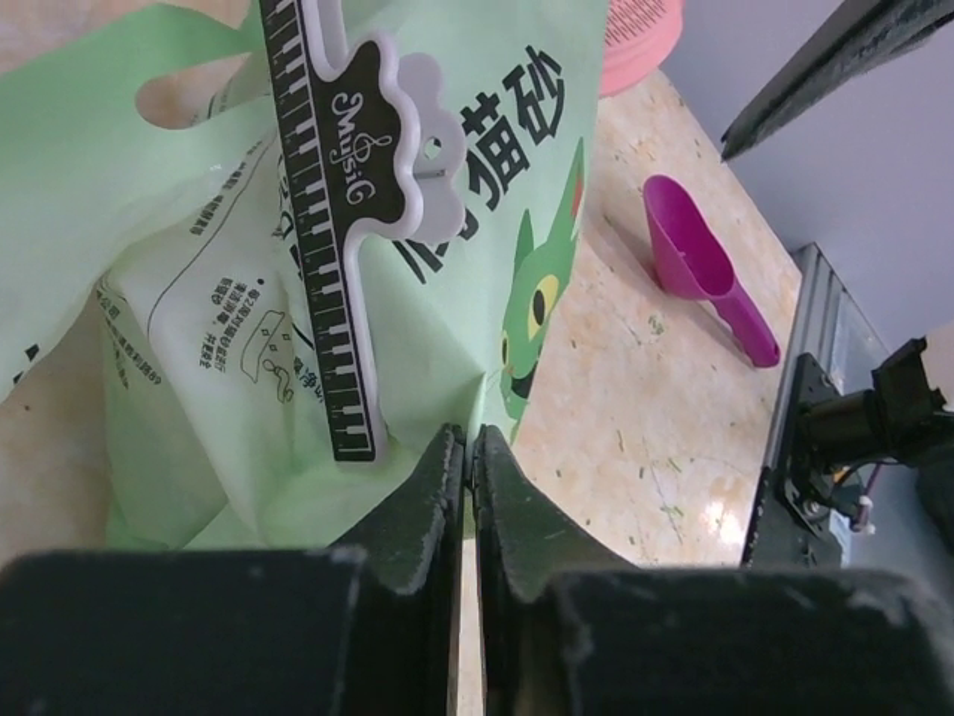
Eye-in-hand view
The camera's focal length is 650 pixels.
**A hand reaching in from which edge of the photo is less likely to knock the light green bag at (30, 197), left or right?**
right

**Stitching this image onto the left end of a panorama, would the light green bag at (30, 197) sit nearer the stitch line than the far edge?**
no

